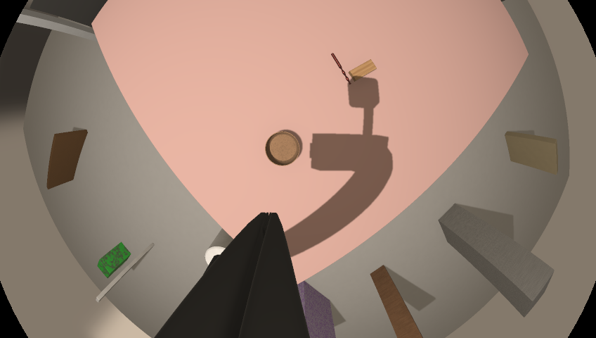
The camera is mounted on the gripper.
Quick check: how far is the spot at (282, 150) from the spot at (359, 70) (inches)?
8.2 inches.
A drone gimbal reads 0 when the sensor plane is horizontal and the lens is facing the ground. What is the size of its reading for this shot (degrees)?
13°.
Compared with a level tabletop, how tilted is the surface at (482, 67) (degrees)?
0°.
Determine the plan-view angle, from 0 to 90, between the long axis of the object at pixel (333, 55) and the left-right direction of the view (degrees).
60°.
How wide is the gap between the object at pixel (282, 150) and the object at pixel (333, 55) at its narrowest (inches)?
5.6 inches.
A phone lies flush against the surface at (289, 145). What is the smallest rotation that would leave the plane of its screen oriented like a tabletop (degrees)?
0°.
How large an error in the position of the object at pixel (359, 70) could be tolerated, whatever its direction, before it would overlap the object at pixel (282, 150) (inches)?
6.0 inches.
